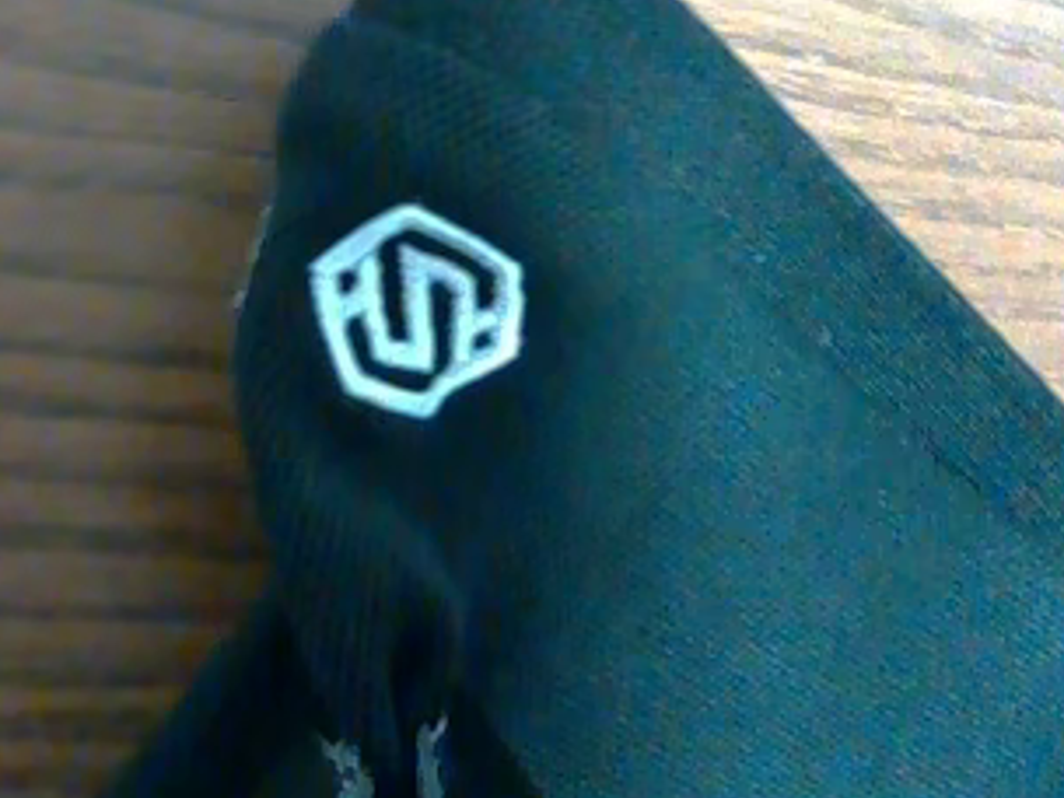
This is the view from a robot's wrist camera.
The range from the camera to the small white logo near 414,344 is 10.6 centimeters.
To grasp the small white logo near 414,344, the gripper must open about 1.9 centimeters.
